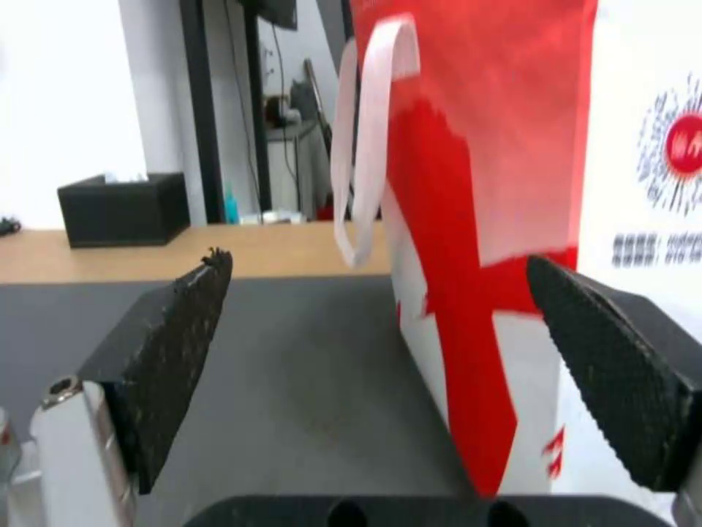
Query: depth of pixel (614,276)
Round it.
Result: roughly 17 cm
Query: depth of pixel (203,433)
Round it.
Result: roughly 32 cm
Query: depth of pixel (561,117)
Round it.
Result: roughly 17 cm
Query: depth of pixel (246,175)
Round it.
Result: roughly 128 cm
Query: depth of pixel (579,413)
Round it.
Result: roughly 19 cm
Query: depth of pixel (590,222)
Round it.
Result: roughly 17 cm
